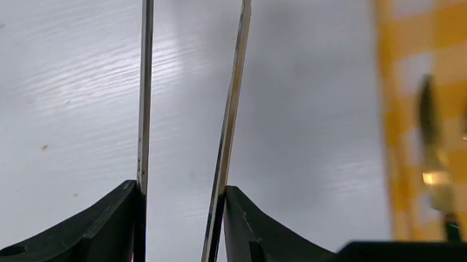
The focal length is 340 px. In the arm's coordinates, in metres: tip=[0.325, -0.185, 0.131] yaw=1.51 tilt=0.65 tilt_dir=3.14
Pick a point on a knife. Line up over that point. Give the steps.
Knife: at (436, 177)
Spot straight below the gripper: (192, 138)
Error right in the picture: about 0.183 m
Error up in the picture: about -0.024 m
Picture right, in the arm's axes = (cos(yaw), sin(yaw)) = (cos(1.51), sin(1.51)) = (0.061, 0.998)
Picture up, in the arm's axes = (-sin(yaw), cos(yaw)) = (-0.998, 0.061)
Move = error right * picture right + error up * picture up = 0.183 * (0.061, 0.998) + (-0.024) * (-0.998, 0.061) = (0.035, 0.181) m
New position = tip + move = (0.325, -0.185) + (0.035, 0.181) = (0.360, -0.004) m
Distance to move = sqrt(0.035^2 + 0.181^2) = 0.184 m
Already lined up (within 0.02 m)? 0.184 >= 0.02, so no
